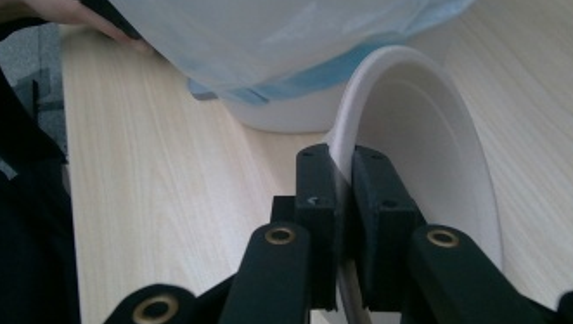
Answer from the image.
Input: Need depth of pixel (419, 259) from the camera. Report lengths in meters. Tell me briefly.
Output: The camera is 0.066 metres from pixel (419, 259).
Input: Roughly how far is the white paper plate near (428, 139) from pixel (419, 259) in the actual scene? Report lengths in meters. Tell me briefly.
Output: 0.145 metres or so.
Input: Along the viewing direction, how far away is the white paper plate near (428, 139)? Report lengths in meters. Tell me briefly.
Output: Somewhere near 0.198 metres.
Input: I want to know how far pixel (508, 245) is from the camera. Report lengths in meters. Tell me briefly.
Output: 0.226 metres.
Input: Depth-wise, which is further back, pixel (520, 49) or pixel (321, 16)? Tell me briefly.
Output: Pixel (520, 49) sits farther back.
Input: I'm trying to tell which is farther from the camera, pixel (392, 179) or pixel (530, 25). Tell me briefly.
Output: Pixel (530, 25) is the more distant one.
